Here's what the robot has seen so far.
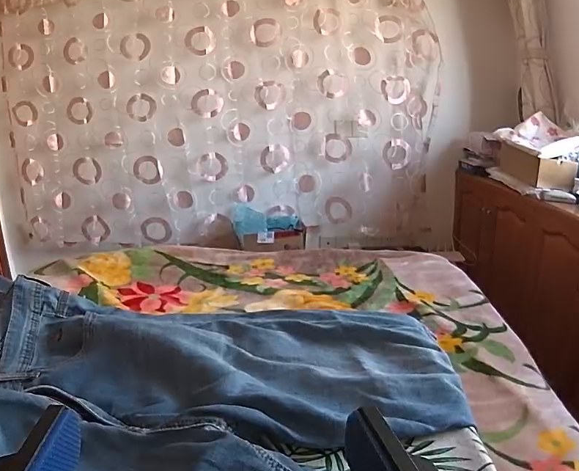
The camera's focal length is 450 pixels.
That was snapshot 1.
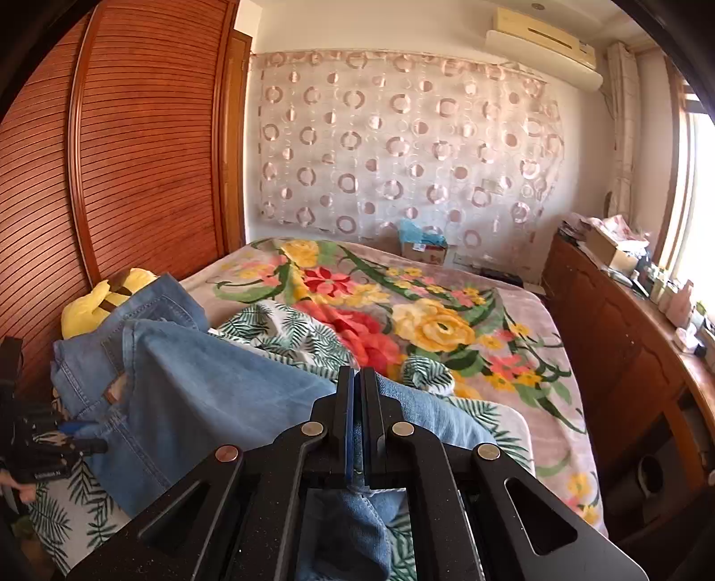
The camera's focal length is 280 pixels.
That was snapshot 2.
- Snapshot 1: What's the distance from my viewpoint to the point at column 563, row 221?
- It's about 1.42 metres away.
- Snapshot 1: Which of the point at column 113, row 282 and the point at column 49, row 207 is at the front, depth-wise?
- The point at column 113, row 282 is in front.
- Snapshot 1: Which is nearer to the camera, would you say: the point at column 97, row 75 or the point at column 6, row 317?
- The nearer one is the point at column 6, row 317.
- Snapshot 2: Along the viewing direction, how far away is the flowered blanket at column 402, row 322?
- Roughly 0.92 metres from the viewpoint.
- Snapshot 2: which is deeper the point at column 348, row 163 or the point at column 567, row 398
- Farther: the point at column 348, row 163
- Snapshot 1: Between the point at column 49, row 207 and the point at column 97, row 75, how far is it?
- Looks like 0.70 metres.
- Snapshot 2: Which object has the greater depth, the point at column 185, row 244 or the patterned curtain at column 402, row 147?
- The patterned curtain at column 402, row 147 is further away.
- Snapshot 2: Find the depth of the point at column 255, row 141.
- Close to 1.81 metres.
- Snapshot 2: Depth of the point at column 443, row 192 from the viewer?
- The camera is 1.70 metres from the point at column 443, row 192.
